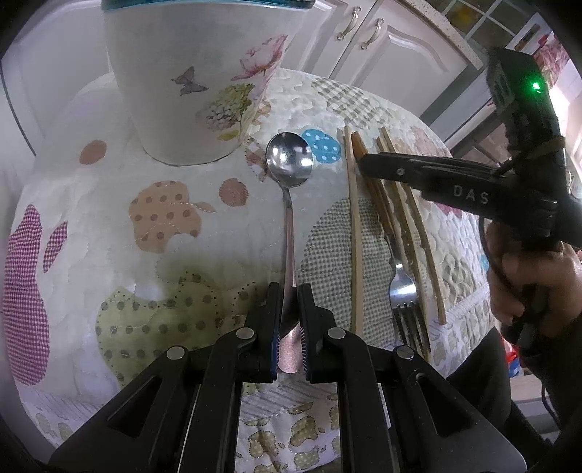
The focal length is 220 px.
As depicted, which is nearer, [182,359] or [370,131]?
[182,359]

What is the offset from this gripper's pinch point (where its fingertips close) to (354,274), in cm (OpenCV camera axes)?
(4.6, -1.0, 1.7)

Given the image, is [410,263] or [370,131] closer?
[410,263]

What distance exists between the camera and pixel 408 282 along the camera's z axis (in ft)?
0.52

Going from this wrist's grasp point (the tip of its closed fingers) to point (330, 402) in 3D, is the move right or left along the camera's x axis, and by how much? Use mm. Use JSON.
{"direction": "right", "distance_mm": 26}

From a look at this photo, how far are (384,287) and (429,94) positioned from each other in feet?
2.65

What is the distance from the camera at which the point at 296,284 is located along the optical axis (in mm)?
132

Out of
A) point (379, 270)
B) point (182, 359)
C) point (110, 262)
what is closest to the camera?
point (182, 359)

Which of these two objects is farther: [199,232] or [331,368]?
[199,232]

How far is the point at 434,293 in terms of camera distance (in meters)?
0.17

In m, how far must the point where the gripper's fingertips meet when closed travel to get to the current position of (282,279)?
0.01

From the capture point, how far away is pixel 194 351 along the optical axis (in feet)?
0.23

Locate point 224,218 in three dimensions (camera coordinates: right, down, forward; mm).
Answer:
(-38, -12, 134)

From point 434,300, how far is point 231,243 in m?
0.18

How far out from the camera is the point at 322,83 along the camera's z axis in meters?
0.25

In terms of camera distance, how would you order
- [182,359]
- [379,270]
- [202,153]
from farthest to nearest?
[379,270] > [202,153] > [182,359]

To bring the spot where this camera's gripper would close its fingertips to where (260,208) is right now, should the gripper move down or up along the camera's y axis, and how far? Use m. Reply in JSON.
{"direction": "up", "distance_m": 0.054}

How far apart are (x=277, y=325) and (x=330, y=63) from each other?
1.982 ft

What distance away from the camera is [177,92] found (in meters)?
0.08

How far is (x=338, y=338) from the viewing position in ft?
0.24

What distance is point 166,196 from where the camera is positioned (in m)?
0.13

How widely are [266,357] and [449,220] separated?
270 mm

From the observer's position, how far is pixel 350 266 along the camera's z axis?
0.15 m

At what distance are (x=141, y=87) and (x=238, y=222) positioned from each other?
0.322ft

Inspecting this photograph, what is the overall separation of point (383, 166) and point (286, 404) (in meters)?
0.17

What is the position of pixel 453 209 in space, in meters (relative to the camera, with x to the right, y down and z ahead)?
(0.225, -0.039, 0.242)

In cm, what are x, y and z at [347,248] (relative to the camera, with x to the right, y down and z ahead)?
(4.3, 0.8, 15.5)
